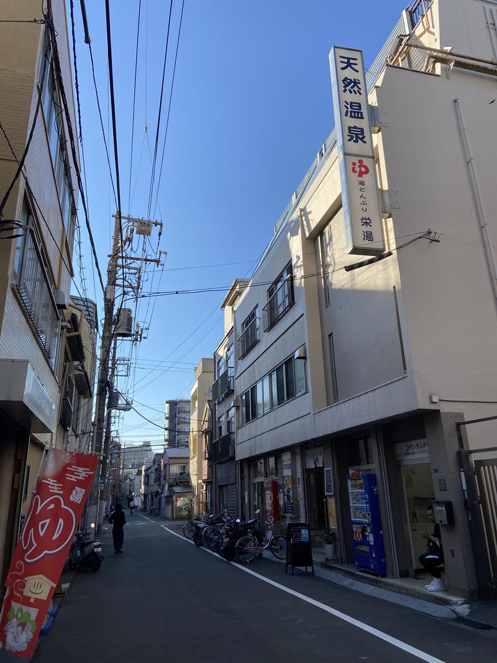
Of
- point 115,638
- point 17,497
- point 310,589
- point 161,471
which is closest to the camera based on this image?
point 115,638

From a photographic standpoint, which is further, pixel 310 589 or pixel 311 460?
pixel 311 460

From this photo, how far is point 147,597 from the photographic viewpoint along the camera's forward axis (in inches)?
390

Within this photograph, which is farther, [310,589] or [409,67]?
[409,67]

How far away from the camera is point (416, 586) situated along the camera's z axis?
934 cm

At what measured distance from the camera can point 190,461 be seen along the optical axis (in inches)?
1855

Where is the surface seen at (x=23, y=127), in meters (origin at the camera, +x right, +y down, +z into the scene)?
(-3.35, -3.04, 7.07)

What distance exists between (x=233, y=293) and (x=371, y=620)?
23092 mm

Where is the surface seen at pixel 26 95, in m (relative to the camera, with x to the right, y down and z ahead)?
(-3.42, -3.63, 7.29)

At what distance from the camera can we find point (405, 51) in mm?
13031

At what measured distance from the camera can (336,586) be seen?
10.7 m

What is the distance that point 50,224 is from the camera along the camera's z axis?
32.4ft

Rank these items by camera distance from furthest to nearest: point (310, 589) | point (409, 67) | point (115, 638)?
point (409, 67), point (310, 589), point (115, 638)

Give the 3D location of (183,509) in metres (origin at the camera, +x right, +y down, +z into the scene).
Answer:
(-6.30, 17.25, 45.97)

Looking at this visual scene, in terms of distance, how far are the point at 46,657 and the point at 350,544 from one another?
8910 millimetres

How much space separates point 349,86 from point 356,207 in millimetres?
3285

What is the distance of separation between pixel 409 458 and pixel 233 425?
652 inches

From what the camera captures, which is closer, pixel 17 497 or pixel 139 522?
pixel 17 497

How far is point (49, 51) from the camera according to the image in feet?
29.0

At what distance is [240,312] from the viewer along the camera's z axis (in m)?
25.3

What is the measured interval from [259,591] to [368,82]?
532 inches

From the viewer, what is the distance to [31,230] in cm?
741

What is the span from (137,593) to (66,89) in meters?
11.4
